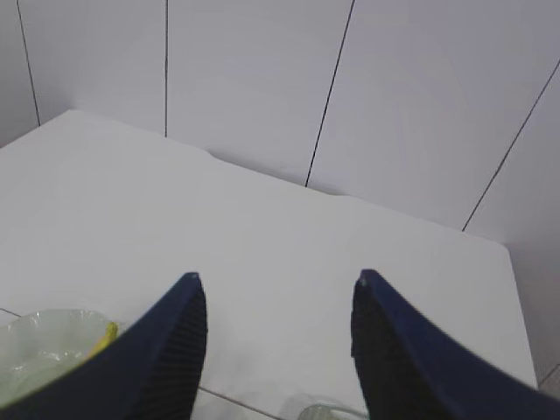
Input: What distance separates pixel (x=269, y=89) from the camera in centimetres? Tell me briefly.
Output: 98.7 cm from the camera.
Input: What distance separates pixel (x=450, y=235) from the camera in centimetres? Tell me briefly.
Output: 103.3 cm from the camera.
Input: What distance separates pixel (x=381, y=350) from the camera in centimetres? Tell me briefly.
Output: 9.3 cm from the camera.
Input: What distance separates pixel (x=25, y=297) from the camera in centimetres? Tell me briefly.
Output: 72.2 cm from the camera.
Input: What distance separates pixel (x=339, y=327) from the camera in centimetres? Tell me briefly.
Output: 77.0 cm from the camera.
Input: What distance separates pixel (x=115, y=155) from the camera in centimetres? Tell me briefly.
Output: 108.2 cm from the camera.
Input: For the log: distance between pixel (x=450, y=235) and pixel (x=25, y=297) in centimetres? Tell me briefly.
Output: approx 88.9 cm
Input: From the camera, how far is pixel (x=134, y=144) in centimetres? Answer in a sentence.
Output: I'd estimate 113.3 cm.
